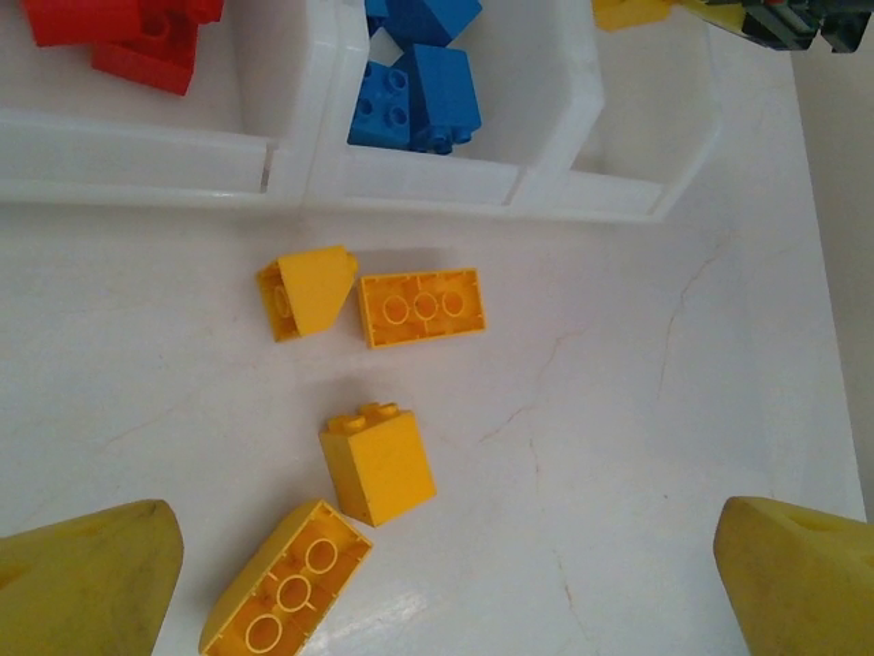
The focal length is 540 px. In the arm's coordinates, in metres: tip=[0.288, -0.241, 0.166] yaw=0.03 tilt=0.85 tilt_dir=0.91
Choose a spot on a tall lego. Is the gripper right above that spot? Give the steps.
Tall lego: pixel (374, 450)
Where the gripper would land: (228, 469)
Offset right in the image ≈ 0.048 m
Offset up in the image ≈ 0.007 m
Image right, in the arm's axes = (cos(yaw), sin(yaw)) = (cos(0.03), sin(0.03)) = (1.000, 0.030)
Image up, in the arm's axes = (-sin(yaw), cos(yaw)) = (-0.030, 1.000)
Move = offset right × image right + offset up × image up = 0.048 × (1.000, 0.030) + 0.007 × (-0.030, 1.000) = (0.048, 0.008) m
Target = tip + move = (0.288, -0.241) + (0.048, 0.008) = (0.336, -0.233) m
Length of the move = √(0.048² + 0.008²) = 0.049 m
Lined up (within 0.02 m)? 0.049 ≥ 0.02, so no
